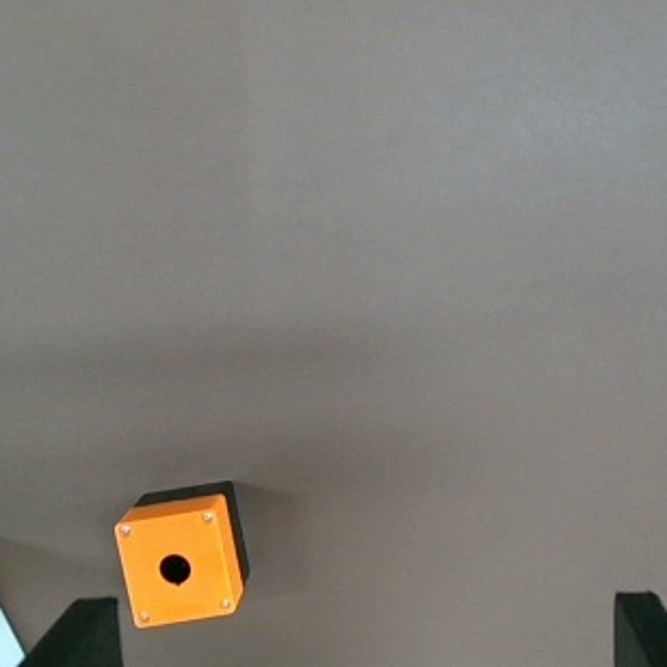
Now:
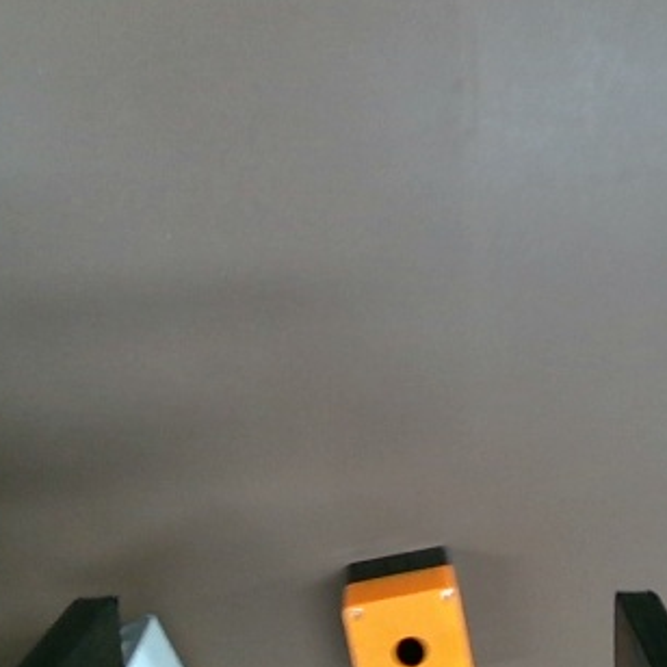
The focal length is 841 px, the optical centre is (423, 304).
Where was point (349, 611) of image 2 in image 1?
[119, 528]
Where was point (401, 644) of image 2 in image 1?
[166, 561]
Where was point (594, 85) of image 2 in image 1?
[365, 55]
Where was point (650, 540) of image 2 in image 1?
[424, 483]
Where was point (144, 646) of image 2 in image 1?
out of view
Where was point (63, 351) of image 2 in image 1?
out of view
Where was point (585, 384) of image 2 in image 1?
[360, 332]
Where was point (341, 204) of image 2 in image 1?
[133, 159]
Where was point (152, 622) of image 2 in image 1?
out of view
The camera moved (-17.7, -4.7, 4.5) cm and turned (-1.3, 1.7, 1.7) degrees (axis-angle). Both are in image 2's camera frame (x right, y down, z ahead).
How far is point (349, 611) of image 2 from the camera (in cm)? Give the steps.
Match in image 1: (119, 528)
Lens distortion: small
Corrected for the turn = (119, 528) rotated by (1.3, -1.7, -1.7) degrees = (99, 519)
Shift in x = 99 - 349 = -250 px
Pixels from centre = 99 - 423 = -324 px
Depth = (focal length * move right - pixels from centre * move ahead) / shift = (841 * (-17.7) - (-324) * 4.5) / (-250) = (-14885.7 - (-1458)) / (-250) = -13427.7 / (-250) = 53.7 cm
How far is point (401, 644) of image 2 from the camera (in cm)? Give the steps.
Match in image 1: (166, 561)
Lens distortion: small
Corrected for the turn = (166, 561) rotated by (1.3, -1.7, -1.7) degrees = (148, 550)
Shift in x = 148 - 401 = -253 px
Pixels from centre = 148 - 423 = -275 px
Depth = (focal length * move right - pixels from centre * move ahead) / shift = (841 * (-17.7) - (-275) * 4.5) / (-253) = (-14885.7 - (-1237.5)) / (-253) = -13648.2 / (-253) = 53.9 cm
